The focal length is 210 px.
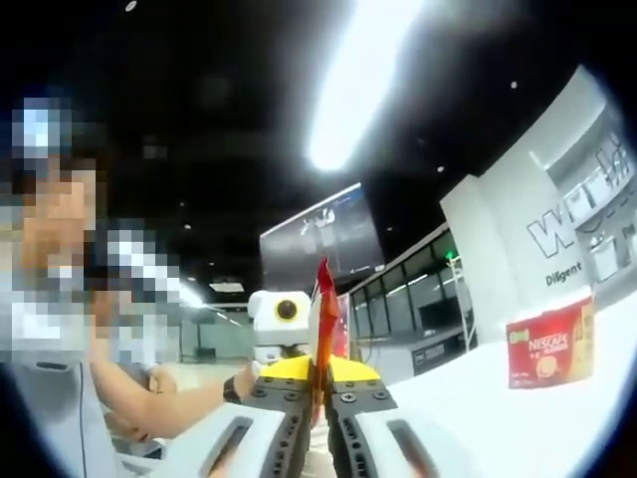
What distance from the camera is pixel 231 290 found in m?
4.686

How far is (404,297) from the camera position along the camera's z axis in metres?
4.223

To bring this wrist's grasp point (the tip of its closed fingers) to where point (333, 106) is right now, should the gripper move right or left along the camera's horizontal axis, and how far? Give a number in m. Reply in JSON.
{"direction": "right", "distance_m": 0.102}

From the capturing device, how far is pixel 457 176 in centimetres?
219.8

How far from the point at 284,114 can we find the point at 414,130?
127.9 cm

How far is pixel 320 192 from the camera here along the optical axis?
249.1 cm

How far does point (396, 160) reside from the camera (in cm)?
204.4

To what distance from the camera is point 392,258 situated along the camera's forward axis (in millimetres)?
4279

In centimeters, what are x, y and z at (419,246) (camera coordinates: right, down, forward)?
(193.3, -23.0, 375.5)

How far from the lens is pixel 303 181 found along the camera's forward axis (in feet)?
7.566

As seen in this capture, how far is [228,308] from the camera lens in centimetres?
485.3

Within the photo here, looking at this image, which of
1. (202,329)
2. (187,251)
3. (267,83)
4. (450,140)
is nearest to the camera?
(267,83)

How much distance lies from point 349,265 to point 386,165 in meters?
1.877

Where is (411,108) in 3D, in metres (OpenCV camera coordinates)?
(0.849, -1.391, 1.439)

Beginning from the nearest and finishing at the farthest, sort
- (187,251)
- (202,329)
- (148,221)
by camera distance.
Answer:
(148,221) < (187,251) < (202,329)

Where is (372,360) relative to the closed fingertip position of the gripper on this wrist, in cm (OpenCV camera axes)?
(67.6, 127.7, 231.5)

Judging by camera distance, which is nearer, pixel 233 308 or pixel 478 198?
pixel 478 198

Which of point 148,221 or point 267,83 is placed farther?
point 148,221

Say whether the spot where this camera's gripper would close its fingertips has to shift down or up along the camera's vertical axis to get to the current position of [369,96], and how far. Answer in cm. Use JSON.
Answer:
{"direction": "up", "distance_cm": 135.5}

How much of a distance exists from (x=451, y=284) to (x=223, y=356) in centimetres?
519.7

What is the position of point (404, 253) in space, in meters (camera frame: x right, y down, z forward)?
(1.753, -0.101, 4.105)

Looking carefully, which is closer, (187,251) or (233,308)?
(187,251)

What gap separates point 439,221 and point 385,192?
1.373 metres

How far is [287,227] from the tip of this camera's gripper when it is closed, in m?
0.844

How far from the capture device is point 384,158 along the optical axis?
202.5cm

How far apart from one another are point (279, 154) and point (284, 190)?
522 mm

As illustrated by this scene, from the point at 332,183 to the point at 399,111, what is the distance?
1155 millimetres
